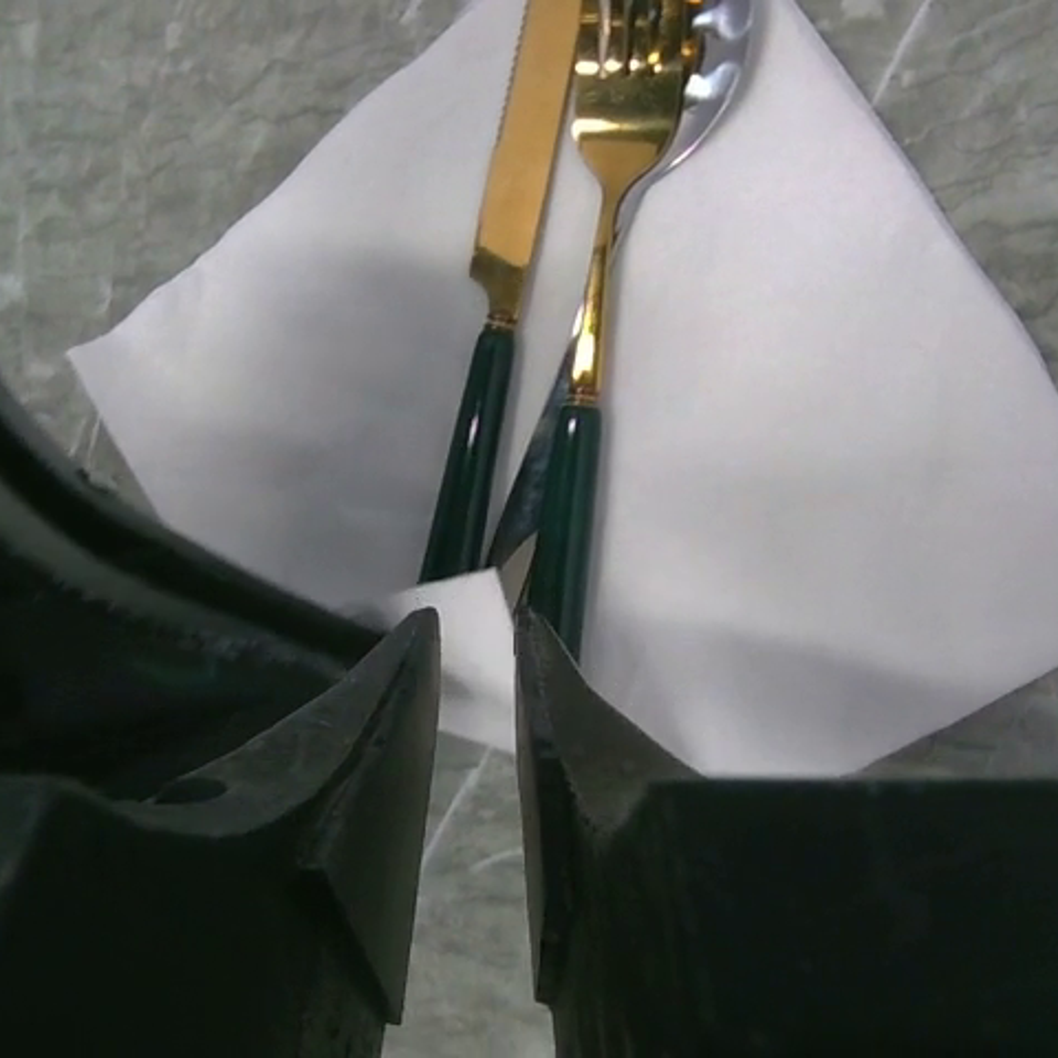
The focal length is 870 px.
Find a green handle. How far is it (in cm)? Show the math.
Position in the image: (459, 516)
Edges: (448, 576), (505, 329)
Span in pixels = sqrt((505 - 448)**2 + (576 - 329)**2) = 253 px
True span ~ 6.2 cm
Distance from the camera = focal length * true span / span in pixels = 870 * 6.2 / 253 = 21.3 cm
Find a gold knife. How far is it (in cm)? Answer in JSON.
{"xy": [523, 155], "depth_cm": 20.9}
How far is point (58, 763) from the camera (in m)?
0.16
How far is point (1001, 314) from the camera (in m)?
0.18
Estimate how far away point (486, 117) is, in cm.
21.4
